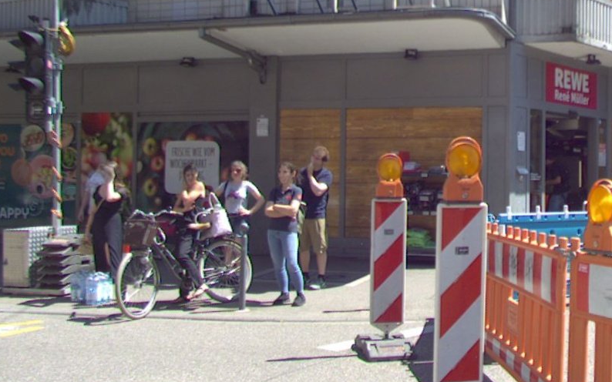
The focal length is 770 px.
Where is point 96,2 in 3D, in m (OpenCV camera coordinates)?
(-3.47, -3.12, 13.73)

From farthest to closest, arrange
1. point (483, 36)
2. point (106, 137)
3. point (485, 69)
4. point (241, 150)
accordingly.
point (106, 137)
point (241, 150)
point (485, 69)
point (483, 36)

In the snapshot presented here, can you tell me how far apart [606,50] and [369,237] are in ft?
16.1

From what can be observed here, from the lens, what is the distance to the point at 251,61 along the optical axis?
13.6m

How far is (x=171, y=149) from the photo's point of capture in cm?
1434

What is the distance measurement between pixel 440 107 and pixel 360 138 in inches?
57.2

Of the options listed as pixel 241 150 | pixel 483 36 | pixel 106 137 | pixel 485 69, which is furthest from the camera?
pixel 106 137

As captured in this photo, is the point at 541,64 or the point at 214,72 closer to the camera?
the point at 541,64

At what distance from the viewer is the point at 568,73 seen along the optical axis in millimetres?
12424

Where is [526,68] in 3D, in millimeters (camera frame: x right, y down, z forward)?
(3436, -1861, 11603)

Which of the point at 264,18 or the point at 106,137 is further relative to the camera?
the point at 106,137

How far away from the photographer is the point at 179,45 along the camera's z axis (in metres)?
12.8

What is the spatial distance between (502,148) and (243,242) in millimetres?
4672

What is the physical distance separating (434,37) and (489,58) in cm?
118

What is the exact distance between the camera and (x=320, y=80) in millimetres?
13088

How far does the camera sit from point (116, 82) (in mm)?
14796

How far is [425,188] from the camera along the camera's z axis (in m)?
12.1

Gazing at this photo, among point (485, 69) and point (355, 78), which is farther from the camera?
point (355, 78)

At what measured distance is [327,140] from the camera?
42.6 feet

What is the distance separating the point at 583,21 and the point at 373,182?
4199 mm

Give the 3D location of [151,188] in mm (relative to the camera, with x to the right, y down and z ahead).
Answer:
(-2683, -61, 14454)

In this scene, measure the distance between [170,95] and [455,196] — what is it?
568 cm

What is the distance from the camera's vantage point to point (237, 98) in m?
13.7
